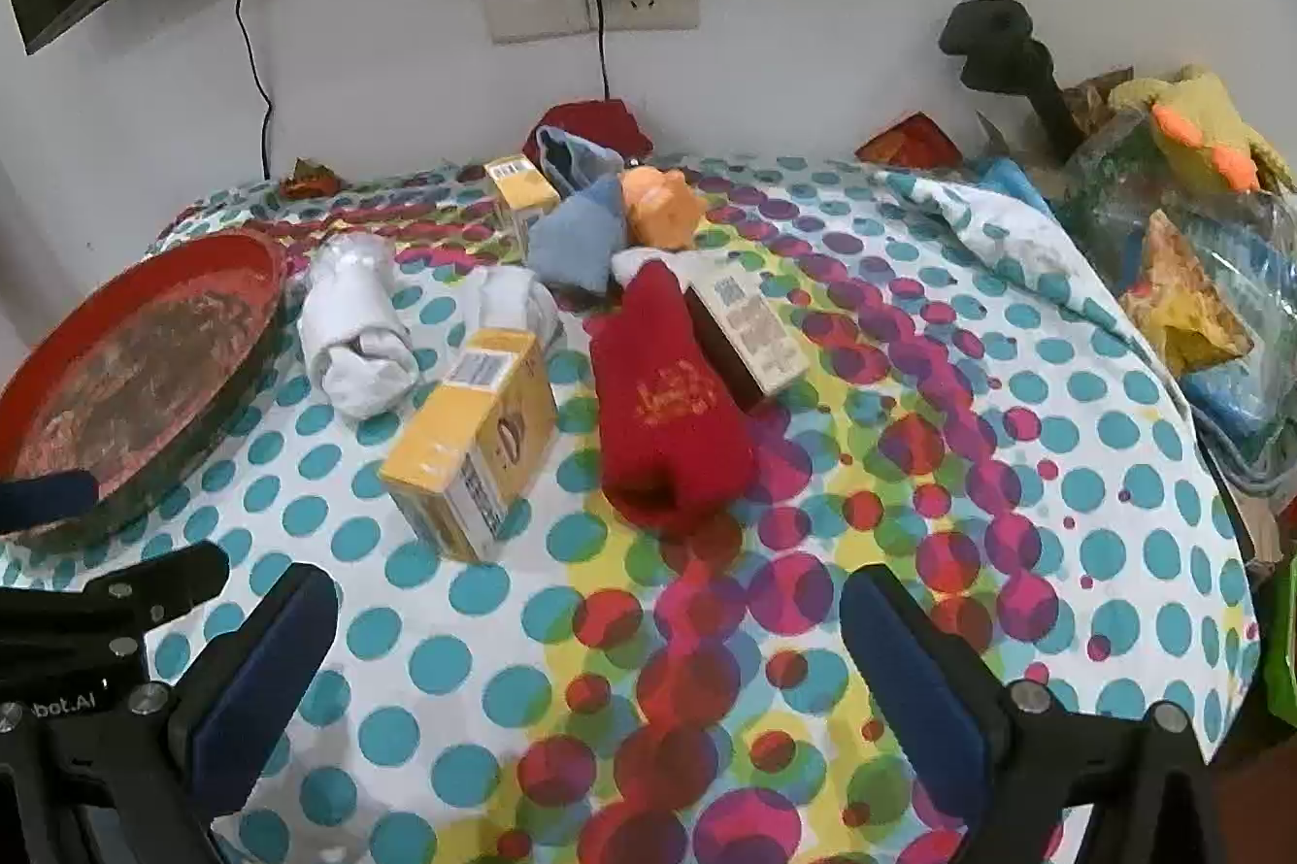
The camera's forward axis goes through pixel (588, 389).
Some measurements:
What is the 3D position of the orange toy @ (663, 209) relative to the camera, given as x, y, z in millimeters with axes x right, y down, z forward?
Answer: 44, -110, 339
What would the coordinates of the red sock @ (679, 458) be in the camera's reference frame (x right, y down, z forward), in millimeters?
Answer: 32, 22, 206
